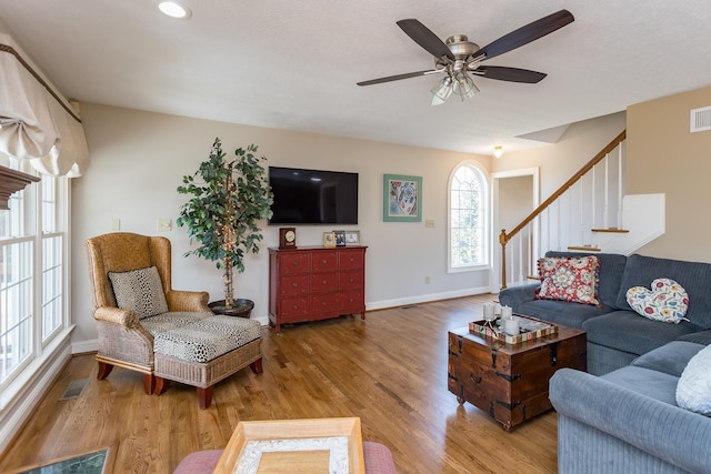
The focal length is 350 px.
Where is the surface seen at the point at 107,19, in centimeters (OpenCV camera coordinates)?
(-138, -121, 196)

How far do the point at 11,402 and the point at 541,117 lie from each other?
4.89 metres

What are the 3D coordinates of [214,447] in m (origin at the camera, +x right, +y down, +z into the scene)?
(-0.78, 1.17, 1.96)

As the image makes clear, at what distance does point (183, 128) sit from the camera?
378 centimetres

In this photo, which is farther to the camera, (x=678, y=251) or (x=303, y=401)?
(x=678, y=251)

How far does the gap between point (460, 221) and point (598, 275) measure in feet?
9.12

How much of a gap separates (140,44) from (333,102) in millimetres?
1588

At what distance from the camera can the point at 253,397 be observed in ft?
8.29

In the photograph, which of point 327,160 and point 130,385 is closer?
point 130,385

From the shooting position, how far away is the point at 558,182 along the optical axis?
5098mm

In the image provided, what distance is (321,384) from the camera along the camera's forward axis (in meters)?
2.75

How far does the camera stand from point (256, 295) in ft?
13.8

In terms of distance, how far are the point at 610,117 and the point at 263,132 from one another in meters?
4.32

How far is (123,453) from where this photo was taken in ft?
6.31

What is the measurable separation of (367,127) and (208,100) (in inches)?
69.5

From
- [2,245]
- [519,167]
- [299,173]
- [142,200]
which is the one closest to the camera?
[2,245]

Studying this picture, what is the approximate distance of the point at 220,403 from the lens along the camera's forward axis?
2445mm

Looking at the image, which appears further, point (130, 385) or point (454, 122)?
point (454, 122)

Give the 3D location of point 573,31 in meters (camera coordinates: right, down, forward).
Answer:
(1.28, -1.21, 2.08)

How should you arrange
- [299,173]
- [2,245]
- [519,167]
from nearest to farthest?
[2,245] < [299,173] < [519,167]

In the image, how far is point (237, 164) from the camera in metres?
3.76

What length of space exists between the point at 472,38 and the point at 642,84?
177 centimetres

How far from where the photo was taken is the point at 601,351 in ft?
8.59
